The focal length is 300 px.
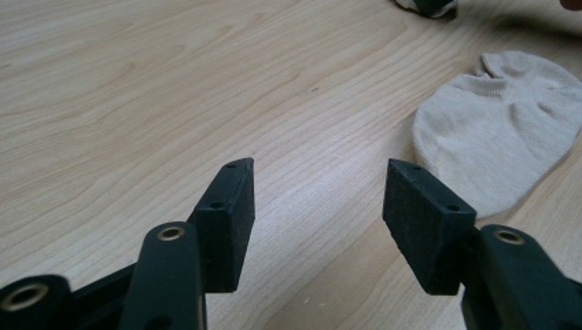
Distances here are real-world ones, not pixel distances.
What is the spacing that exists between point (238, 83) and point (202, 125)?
0.159 ft

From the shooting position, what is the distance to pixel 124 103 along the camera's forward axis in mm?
209

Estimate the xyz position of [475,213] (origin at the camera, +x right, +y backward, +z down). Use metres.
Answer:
(0.043, -0.069, 0.011)

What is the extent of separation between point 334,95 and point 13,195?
0.204 m

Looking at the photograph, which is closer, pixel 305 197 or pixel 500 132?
pixel 305 197

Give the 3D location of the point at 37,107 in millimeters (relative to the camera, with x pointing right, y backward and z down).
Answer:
(-175, -204, -40)

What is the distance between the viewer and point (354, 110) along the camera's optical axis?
0.209 metres

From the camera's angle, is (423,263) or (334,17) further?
(334,17)

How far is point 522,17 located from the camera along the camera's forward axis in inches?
11.50

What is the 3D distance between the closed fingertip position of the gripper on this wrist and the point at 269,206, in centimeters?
5.6

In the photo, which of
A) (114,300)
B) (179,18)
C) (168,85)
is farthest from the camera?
(179,18)

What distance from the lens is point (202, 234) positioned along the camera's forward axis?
73mm

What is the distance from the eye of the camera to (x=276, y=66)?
0.780ft

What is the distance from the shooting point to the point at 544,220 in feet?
0.525

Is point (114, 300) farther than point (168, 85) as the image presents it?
No

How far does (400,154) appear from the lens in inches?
7.35

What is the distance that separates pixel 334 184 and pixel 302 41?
14.8cm

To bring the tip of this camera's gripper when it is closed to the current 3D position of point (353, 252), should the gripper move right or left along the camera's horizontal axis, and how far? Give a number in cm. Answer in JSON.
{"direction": "right", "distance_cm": 2.2}

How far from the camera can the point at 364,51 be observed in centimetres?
25.3

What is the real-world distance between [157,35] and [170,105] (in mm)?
97

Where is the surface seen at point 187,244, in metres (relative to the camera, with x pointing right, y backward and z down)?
(-0.023, -0.065, 0.017)

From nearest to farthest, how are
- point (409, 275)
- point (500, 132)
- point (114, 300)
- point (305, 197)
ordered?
point (114, 300), point (409, 275), point (305, 197), point (500, 132)

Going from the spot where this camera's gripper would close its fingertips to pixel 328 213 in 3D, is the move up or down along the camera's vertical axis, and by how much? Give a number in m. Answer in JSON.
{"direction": "down", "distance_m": 0.019}

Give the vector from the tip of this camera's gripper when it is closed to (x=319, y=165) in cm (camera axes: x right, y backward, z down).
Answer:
(0.7, -6.7, -0.7)

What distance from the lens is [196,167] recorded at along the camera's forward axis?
17.8 centimetres

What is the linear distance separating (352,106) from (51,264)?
7.67 inches

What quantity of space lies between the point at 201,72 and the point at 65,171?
0.114 metres
